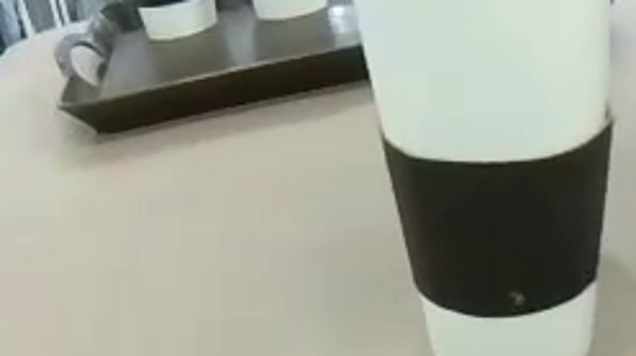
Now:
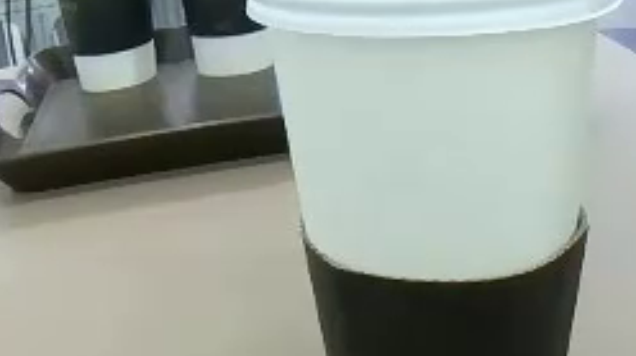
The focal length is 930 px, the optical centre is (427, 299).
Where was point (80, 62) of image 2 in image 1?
[146, 14]
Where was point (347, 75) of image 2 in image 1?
[414, 0]
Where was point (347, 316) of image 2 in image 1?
[421, 198]
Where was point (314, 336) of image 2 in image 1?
[385, 236]
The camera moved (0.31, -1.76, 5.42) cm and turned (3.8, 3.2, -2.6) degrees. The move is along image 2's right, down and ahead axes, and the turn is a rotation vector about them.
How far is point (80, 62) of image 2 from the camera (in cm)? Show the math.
In image 1: (146, 14)
Lens distortion: too large to triangulate
Depth ≈ 66.9 cm
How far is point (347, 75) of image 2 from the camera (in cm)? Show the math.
In image 1: (414, 0)
Lens distortion: too large to triangulate
Depth ≈ 19.5 cm
